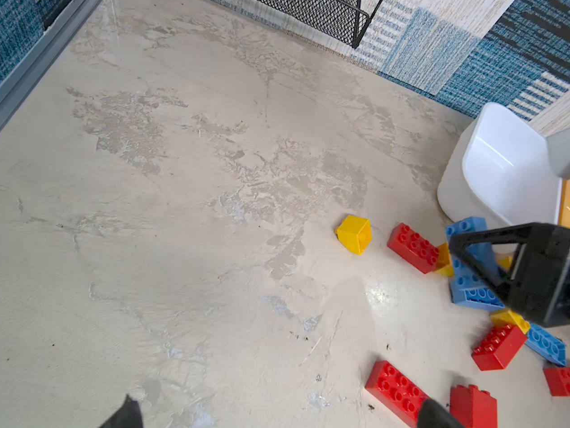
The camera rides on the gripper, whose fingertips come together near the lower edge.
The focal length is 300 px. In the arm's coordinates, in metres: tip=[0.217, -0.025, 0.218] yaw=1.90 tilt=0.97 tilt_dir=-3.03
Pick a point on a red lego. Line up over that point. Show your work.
Red lego: at (394, 390)
Going straight down, the gripper lands at: (206, 408)
Error right in the picture ≈ 0.185 m
Error up in the picture ≈ 0.013 m
Picture right, in the arm's axes = (cos(yaw), sin(yaw)) = (cos(1.90), sin(1.90)) = (-0.323, 0.946)
Picture up, in the arm's axes = (-sin(yaw), cos(yaw)) = (-0.946, -0.323)
Move = error right × picture right + error up × picture up = 0.185 × (-0.323, 0.946) + 0.013 × (-0.946, -0.323) = (-0.072, 0.171) m
Target = tip + move = (0.217, -0.025) + (-0.072, 0.171) = (0.145, 0.146) m
Distance to move = √((-0.072)² + 0.171²) = 0.186 m
Lined up to begin with (within 0.02 m)? 0.186 ≥ 0.02, so no
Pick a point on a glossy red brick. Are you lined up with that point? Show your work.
Glossy red brick: at (492, 354)
Going straight down, the gripper lands at: (206, 408)
Error right in the picture ≈ 0.321 m
Error up in the picture ≈ 0.049 m
Picture right, in the arm's axes = (cos(yaw), sin(yaw)) = (cos(1.90), sin(1.90)) = (-0.323, 0.946)
Picture up, in the arm's axes = (-sin(yaw), cos(yaw)) = (-0.946, -0.323)
Move = error right × picture right + error up × picture up = 0.321 × (-0.323, 0.946) + 0.049 × (-0.946, -0.323) = (-0.150, 0.288) m
Target = tip + move = (0.217, -0.025) + (-0.150, 0.288) = (0.067, 0.263) m
Distance to move = √((-0.150)² + 0.288²) = 0.325 m
Lined up (within 0.02 m)? 0.325 ≥ 0.02, so no
